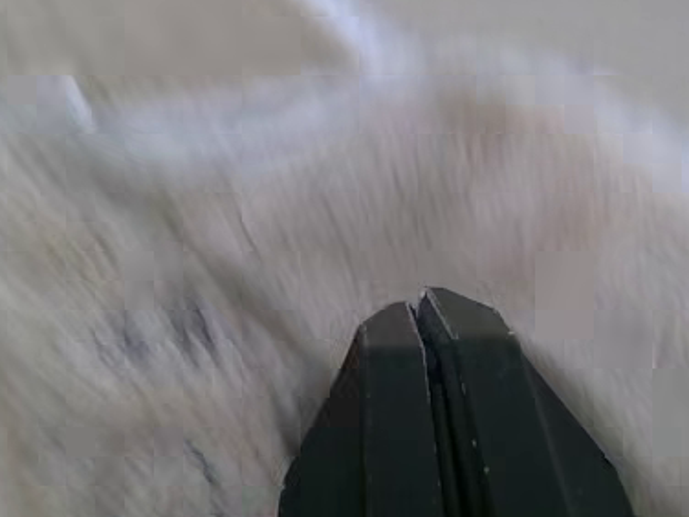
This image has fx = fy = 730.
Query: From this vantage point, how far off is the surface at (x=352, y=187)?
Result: approx. 4.7 inches
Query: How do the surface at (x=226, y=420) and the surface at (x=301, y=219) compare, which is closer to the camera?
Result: the surface at (x=226, y=420)
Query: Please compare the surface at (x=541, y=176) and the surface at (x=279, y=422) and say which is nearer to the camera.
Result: the surface at (x=279, y=422)
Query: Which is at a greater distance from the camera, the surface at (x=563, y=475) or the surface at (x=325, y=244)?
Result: the surface at (x=325, y=244)
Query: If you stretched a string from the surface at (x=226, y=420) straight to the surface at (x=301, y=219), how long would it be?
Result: approx. 1.4 inches
